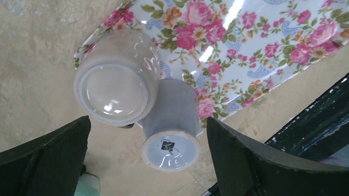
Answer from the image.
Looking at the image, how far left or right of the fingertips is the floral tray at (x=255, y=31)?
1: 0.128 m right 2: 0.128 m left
1
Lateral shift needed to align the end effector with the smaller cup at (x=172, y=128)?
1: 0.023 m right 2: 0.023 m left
1
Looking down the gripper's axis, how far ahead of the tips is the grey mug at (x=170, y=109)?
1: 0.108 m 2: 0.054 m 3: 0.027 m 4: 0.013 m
2
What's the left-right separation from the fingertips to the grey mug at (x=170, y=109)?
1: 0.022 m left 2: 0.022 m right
2
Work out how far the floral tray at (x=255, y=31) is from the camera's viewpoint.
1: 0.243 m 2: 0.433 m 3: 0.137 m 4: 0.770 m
1
